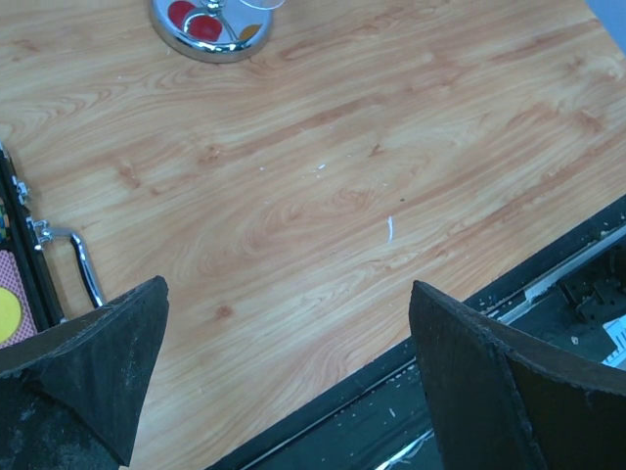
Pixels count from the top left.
Does the point at <316, 99> sit beyond the 8 inches mark from the camera? Yep
Which is more close to camera, the point at <322, 50> or the point at <166, 377>? The point at <166, 377>
distance the point at <166, 377> and the point at <322, 50> Around 16.7 inches
For this image, determine the depth of the point at <532, 228>. Around 21.6 inches
What depth does the camera see the point at <174, 150> at? Around 17.5 inches
what depth is the point at <455, 230> at Around 20.3 inches
